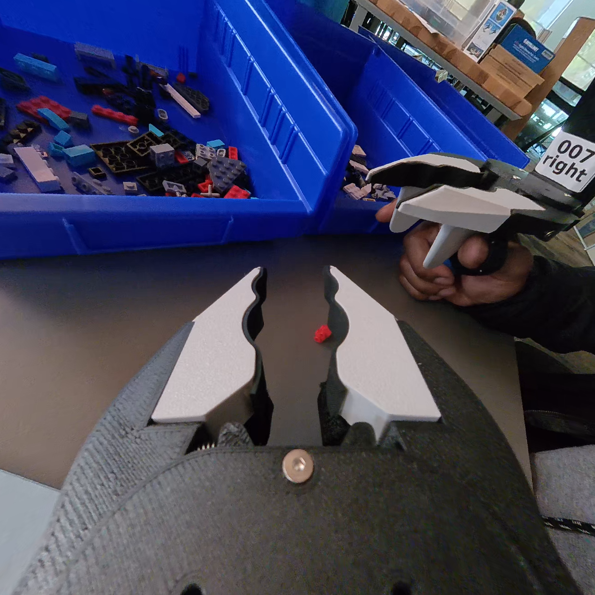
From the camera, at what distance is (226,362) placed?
78 millimetres

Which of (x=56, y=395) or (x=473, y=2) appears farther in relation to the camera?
(x=473, y=2)

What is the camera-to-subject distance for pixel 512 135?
4.172 ft

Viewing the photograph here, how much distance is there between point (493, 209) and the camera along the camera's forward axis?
0.14 metres

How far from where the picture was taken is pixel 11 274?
135 mm

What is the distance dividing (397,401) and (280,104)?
218 millimetres

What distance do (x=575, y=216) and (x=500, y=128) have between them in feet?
5.42

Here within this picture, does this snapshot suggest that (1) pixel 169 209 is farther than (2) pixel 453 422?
Yes

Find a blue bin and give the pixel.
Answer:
(160, 222)

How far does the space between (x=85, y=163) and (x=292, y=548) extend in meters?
0.26

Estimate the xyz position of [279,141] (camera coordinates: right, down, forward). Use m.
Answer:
(-0.014, -0.125, 0.200)

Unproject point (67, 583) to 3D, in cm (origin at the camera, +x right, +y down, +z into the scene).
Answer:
(-3.5, 4.3, 3.8)

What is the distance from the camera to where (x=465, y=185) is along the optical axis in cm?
18.4

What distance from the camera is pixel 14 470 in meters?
0.10

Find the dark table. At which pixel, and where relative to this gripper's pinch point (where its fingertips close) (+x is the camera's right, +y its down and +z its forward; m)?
(96, 322), offset (-0.113, 0.030, -0.012)

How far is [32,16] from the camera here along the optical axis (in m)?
0.23

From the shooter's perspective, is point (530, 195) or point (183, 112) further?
point (183, 112)

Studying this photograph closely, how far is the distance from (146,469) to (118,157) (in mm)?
230

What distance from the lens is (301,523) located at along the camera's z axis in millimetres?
43
